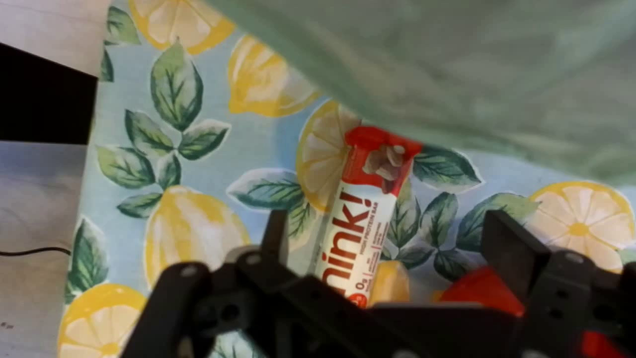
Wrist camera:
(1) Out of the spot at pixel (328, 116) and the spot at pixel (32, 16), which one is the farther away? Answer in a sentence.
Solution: The farther one is the spot at pixel (32, 16).
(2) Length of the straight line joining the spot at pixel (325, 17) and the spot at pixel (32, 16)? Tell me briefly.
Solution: Best guess: 1166 millimetres.
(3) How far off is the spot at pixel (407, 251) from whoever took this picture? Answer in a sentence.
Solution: I'd estimate 236 millimetres.
